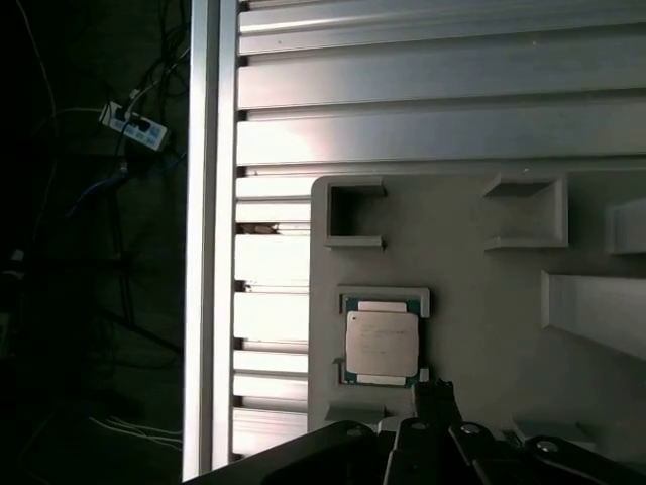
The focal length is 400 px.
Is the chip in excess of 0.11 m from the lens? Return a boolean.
True
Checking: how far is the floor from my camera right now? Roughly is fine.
Roughly 1.08 m
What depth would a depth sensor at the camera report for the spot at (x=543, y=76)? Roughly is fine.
Roughly 0.24 m
